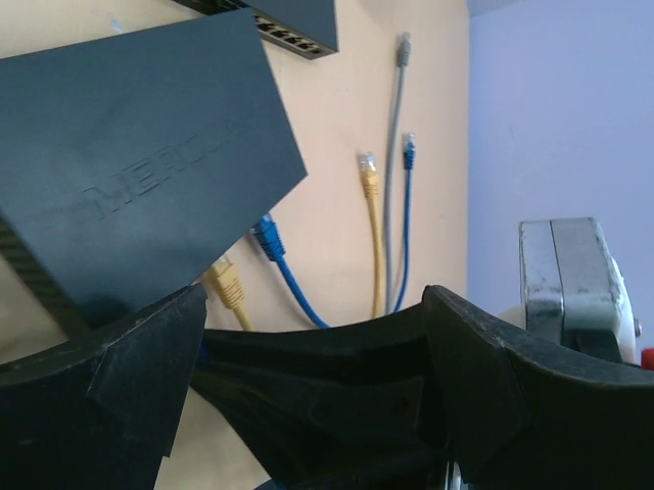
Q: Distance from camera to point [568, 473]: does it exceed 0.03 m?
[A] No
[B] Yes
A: B
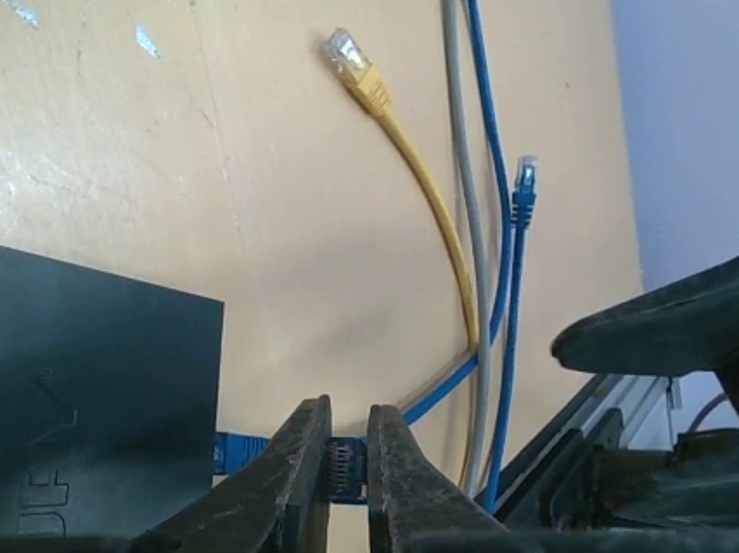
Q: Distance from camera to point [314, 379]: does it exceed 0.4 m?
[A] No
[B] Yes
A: A
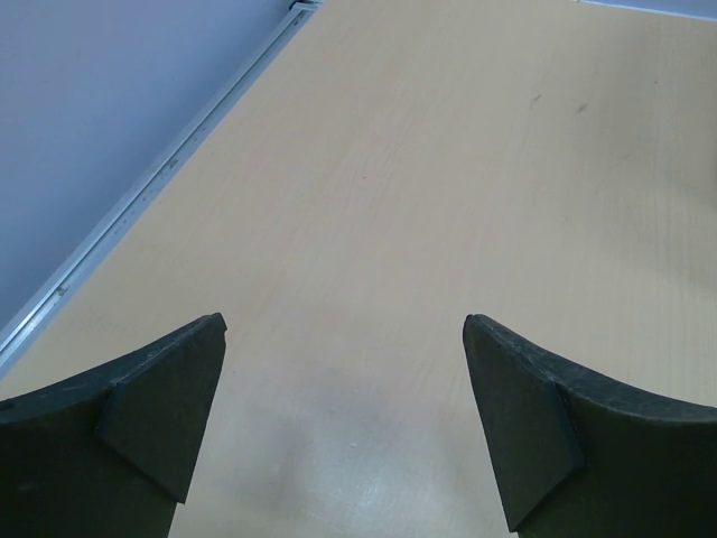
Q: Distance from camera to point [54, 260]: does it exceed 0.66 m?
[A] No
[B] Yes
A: A
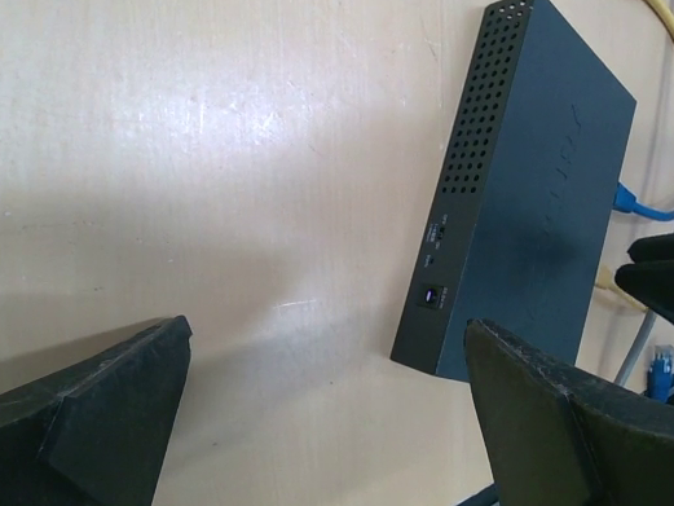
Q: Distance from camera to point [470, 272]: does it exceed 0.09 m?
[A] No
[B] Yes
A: B
